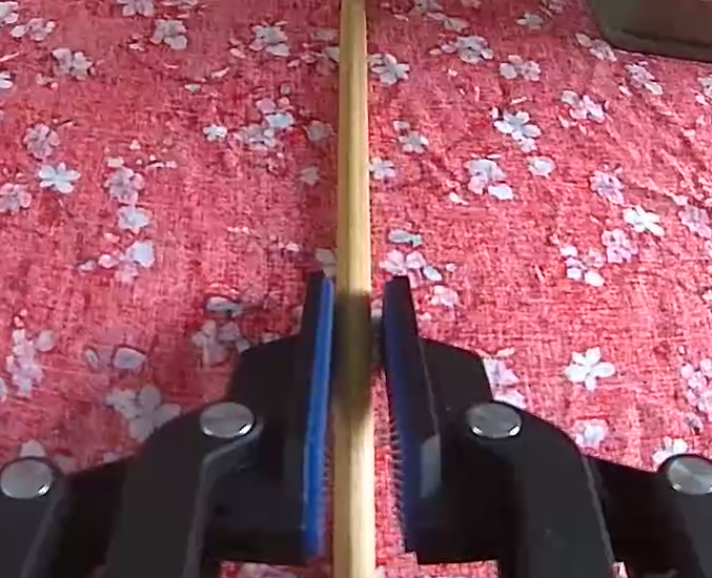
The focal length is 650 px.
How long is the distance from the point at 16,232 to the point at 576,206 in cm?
13.4

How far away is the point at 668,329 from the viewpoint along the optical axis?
14.1 centimetres

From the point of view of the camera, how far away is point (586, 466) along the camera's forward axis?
0.249ft

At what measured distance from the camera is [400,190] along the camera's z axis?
0.150 meters

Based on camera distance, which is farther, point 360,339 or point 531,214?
point 531,214

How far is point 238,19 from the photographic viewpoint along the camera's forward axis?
0.170 meters

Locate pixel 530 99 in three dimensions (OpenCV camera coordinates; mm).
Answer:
(49, -51, 169)

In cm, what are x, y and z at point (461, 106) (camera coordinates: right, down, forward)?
(2.8, -4.8, 16.4)

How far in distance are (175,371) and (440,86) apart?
0.102 metres

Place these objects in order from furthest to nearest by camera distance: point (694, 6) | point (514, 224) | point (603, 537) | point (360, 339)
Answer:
point (694, 6) > point (514, 224) > point (360, 339) > point (603, 537)

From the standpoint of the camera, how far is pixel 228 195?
0.144 meters

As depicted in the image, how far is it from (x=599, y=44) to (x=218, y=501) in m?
0.176

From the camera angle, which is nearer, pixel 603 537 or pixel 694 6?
pixel 603 537

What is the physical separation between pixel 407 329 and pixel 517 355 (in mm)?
39

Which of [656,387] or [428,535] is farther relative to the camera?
[656,387]

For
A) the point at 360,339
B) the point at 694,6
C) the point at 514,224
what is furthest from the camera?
the point at 694,6

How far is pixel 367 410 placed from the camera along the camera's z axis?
12.1 centimetres

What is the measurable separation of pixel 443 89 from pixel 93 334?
0.109 metres

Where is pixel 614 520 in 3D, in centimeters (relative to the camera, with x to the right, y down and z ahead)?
(3.3, 3.2, 7.6)

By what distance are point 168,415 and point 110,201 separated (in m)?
0.052

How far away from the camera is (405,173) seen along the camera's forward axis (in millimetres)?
153

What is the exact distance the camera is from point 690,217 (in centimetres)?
15.6

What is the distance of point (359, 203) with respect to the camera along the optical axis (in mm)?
140
